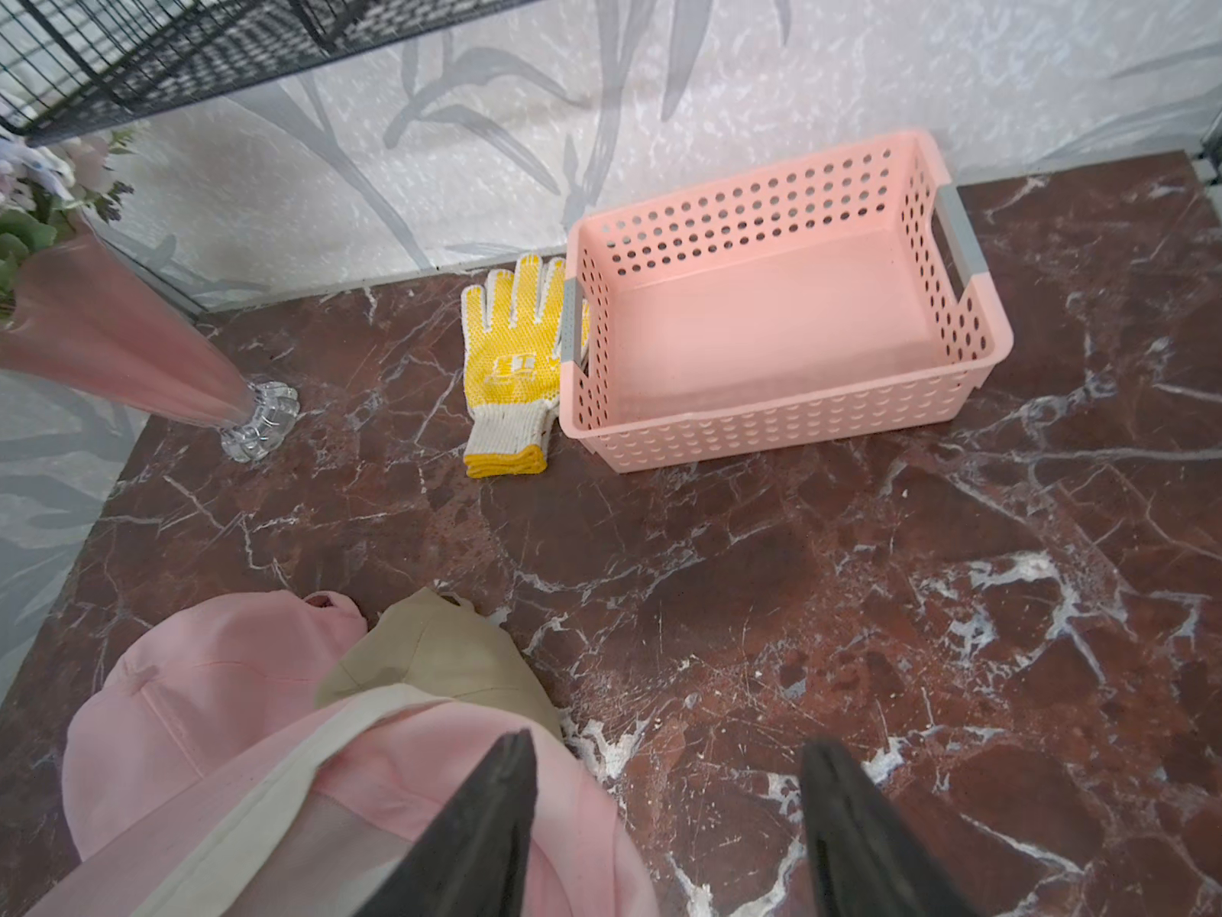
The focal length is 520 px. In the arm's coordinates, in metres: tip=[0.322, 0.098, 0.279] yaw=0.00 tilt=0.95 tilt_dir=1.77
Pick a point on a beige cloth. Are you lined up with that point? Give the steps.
Beige cloth: at (433, 647)
Going straight down, the gripper lands at: (777, 745)
Gap right in the image ≈ -0.207 m
Gap up in the image ≈ 0.050 m
Image right, in the arm's axes = (cos(yaw), sin(yaw)) = (cos(0.00), sin(0.00)) = (1.000, 0.000)
Image up, in the arm's axes = (-sin(yaw), cos(yaw)) = (0.000, 1.000)
Move = gap right × image right + gap up × image up = -0.207 × (1.000, 0.000) + 0.050 × (0.000, 1.000) = (-0.207, 0.050) m
Goal = tip + move = (0.322, 0.098) + (-0.207, 0.050) = (0.115, 0.148) m
Length of the move = √((-0.207)² + 0.050²) = 0.213 m
Lined up (within 0.02 m)? 0.213 ≥ 0.02, so no
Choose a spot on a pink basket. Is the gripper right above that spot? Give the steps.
Pink basket: at (784, 316)
Going straight down, the gripper lands at: (777, 745)
Gap right in the image ≈ 0.034 m
Gap up in the image ≈ 0.314 m
Image right, in the arm's axes = (cos(yaw), sin(yaw)) = (cos(0.00), sin(0.00)) = (1.000, 0.000)
Image up, in the arm's axes = (-sin(yaw), cos(yaw)) = (0.000, 1.000)
Move = gap right × image right + gap up × image up = 0.034 × (1.000, 0.000) + 0.314 × (0.000, 1.000) = (0.034, 0.314) m
Goal = tip + move = (0.322, 0.098) + (0.034, 0.314) = (0.356, 0.412) m
Length of the move = √(0.034² + 0.314²) = 0.316 m
Lined up (within 0.02 m)? 0.316 ≥ 0.02, so no
